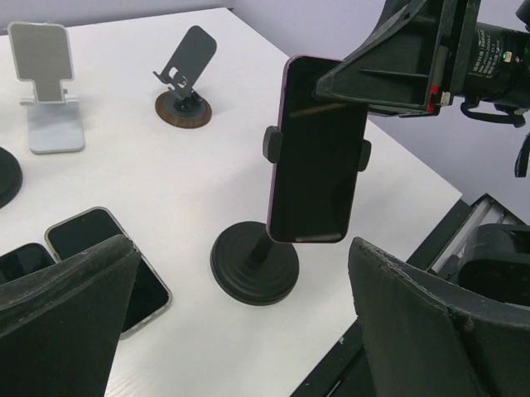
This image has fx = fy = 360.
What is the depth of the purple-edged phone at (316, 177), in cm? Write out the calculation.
Real span ≈ 14.3 cm
Edges: (309, 241), (329, 60)
Span in the image = √((329 - 309)² + (241 - 60)²) = 182 px
Distance from the camera = focal length · real span / span in the image = 360 · 14.3 / 182 = 28.3 cm
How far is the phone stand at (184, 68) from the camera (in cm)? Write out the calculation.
Real span ≈ 14.0 cm
Edges: (180, 127), (187, 33)
Span in the image = √((187 - 180)² + (127 - 33)²) = 94 px
Distance from the camera = focal length · real span / span in the image = 360 · 14.0 / 94 = 53.6 cm
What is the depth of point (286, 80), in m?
0.266
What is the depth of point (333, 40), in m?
0.773
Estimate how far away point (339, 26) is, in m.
0.751
